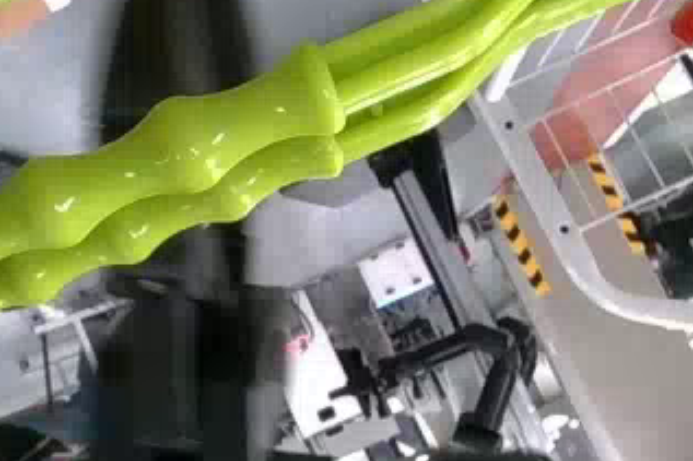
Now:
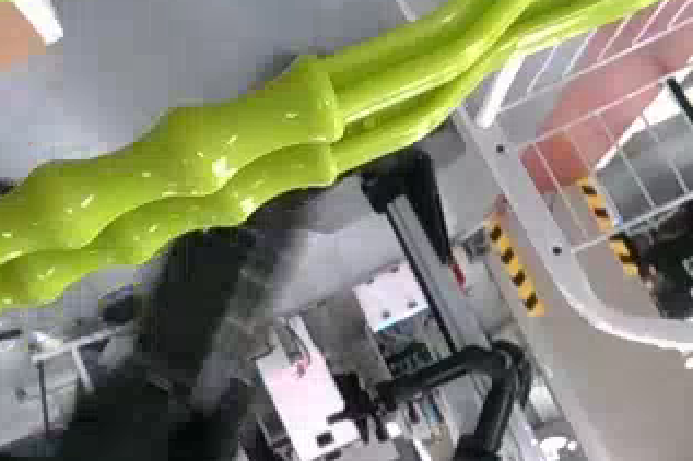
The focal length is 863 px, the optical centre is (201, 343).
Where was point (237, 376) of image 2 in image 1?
moved
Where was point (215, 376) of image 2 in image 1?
moved
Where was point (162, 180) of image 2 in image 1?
moved
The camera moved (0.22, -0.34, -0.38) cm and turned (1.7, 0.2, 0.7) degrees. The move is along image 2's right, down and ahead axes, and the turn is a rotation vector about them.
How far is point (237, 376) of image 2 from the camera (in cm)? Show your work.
In image 1: it moved, so can't triangulate
Depth by eye: about 26.4 cm
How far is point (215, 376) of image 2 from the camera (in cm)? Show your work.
In image 1: it moved, so can't triangulate
Depth by eye: about 26.0 cm
